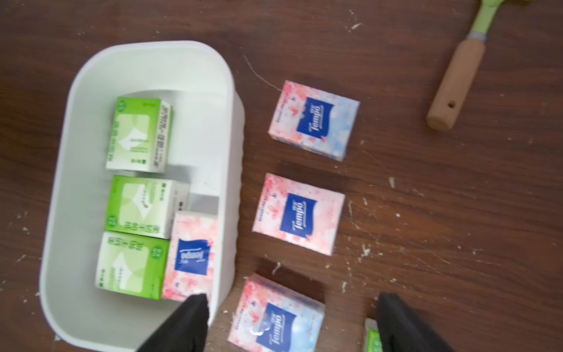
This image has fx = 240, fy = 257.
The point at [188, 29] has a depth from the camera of 300 millimeters.
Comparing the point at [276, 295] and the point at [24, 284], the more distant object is the point at [24, 284].
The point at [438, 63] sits 247 millimeters from the camera.
